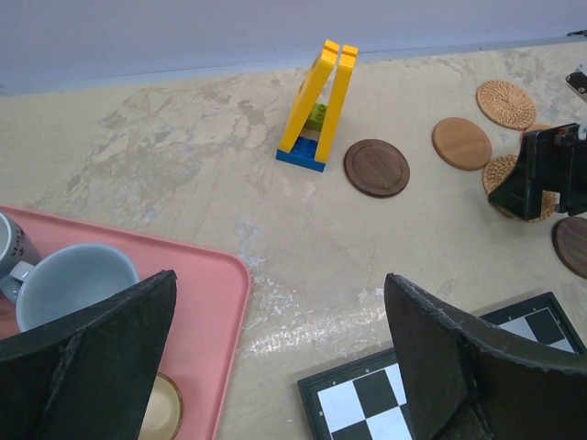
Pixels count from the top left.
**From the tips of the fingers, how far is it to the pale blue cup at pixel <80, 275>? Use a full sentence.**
Measured at the fingertips, my distance to the pale blue cup at pixel <80, 275> is 240 millimetres.

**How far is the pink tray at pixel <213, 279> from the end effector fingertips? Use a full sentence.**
The gap between the jaw tips and the pink tray at pixel <213, 279> is about 254 millimetres.

